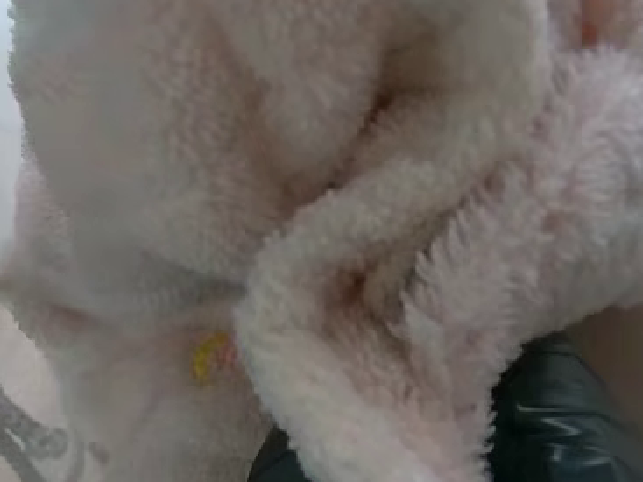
range to the towel seen at column 321, row 141 (cm)	6.6
the spot at column 246, row 32 depth from viewpoint (cm)	6.3
estimated depth of the spot at column 491, row 218 (cm)	6.1
distance camera to the spot at column 463, row 195 (cm)	6.2
